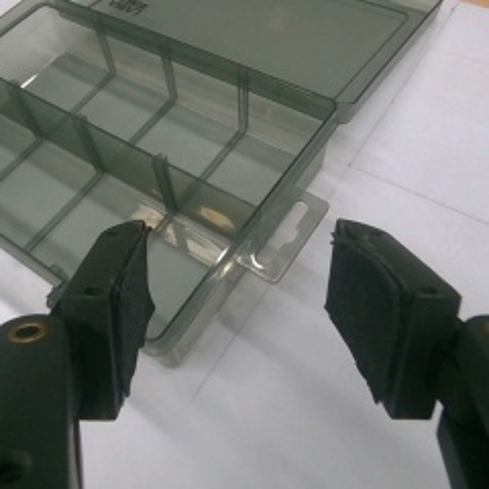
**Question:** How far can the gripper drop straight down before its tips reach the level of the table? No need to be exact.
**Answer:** 8 cm

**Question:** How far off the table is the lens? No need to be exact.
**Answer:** 18 cm

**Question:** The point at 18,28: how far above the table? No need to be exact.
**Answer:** 3 cm

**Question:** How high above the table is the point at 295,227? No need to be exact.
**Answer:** 3 cm

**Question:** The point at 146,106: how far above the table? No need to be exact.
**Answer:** 0 cm

